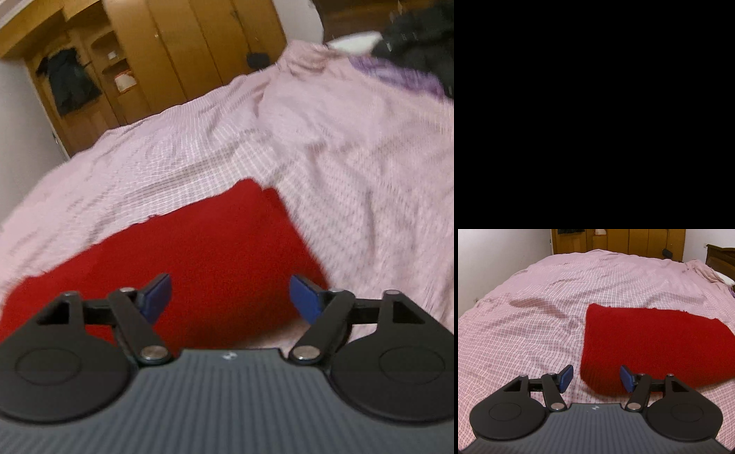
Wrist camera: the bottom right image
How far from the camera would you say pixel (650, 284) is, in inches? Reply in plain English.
Depth: 19 inches.
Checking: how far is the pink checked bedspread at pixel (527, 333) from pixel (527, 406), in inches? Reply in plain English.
Straight line: 11 inches.
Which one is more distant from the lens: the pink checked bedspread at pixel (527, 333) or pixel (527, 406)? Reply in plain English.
The pink checked bedspread at pixel (527, 333), it's more distant.
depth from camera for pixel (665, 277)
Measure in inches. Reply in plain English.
Roughly 22 inches.
